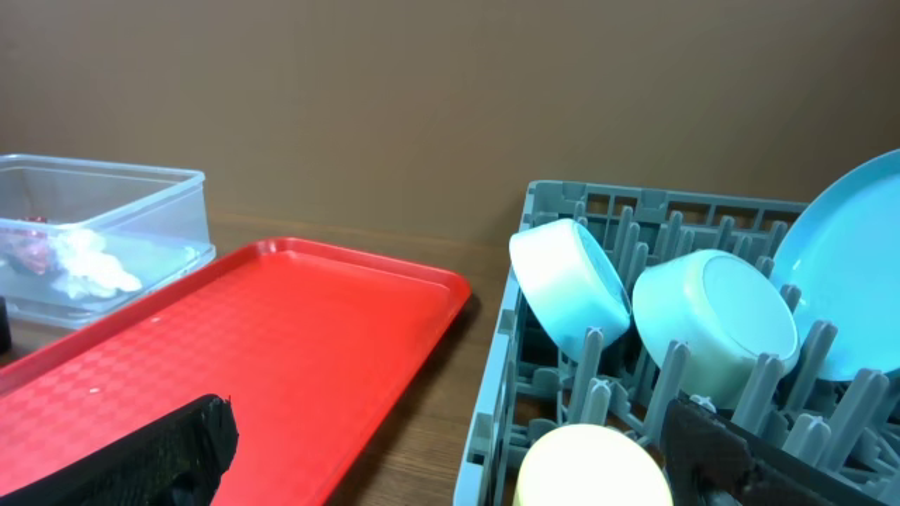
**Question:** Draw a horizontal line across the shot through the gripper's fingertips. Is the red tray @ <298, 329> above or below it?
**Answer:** above

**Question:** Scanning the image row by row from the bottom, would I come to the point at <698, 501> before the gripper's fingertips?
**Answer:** yes

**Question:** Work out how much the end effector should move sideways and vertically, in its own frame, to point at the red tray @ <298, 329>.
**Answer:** 14.4 cm left, 17.9 cm down

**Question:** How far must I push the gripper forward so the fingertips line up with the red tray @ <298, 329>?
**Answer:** 29.6 cm

